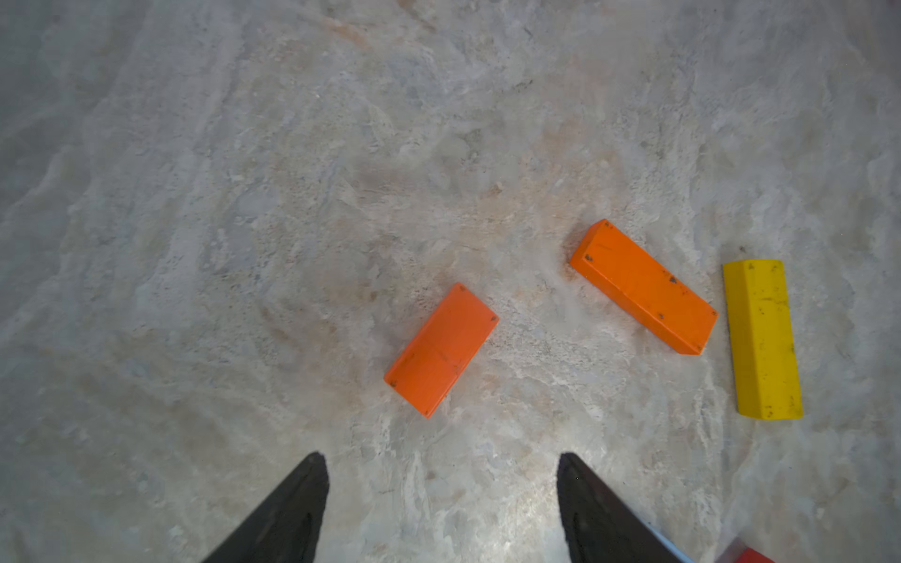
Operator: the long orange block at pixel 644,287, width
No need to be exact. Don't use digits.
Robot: Three centimetres.
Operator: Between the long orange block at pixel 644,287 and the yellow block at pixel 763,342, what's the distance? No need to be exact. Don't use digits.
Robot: Nine centimetres.
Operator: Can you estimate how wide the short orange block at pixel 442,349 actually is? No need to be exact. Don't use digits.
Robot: Three centimetres.
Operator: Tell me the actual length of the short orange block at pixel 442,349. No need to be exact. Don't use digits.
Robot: Six centimetres.
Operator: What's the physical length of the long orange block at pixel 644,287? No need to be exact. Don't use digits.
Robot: Nine centimetres.
